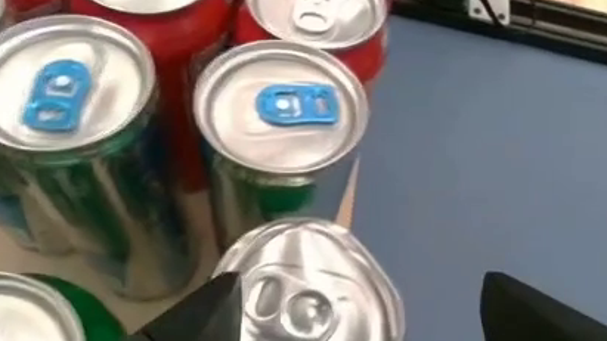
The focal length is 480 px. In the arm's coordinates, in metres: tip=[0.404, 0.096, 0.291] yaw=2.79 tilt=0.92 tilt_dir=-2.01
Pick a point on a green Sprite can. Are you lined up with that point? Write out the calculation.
Green Sprite can: at (324, 309)
Spot straight below the gripper: (366, 295)
Gap right in the image ≈ -0.010 m
Gap up in the image ≈ -0.004 m
Image right, in the arm's axes = (cos(yaw), sin(yaw)) = (cos(2.79), sin(2.79)) = (-0.939, 0.344)
Image up, in the arm's axes = (-sin(yaw), cos(yaw)) = (-0.344, -0.939)
Move = gap right × image right + gap up × image up = -0.010 × (-0.939, 0.344) + (-0.004) × (-0.344, -0.939) = (0.011, 0.000) m
Target = tip + move = (0.404, 0.096) + (0.011, 0.000) = (0.415, 0.096) m
Length of the move = √(0.011² + 0.000²) = 0.011 m
Lined up (within 0.02 m)? 0.011 < 0.02, so yes
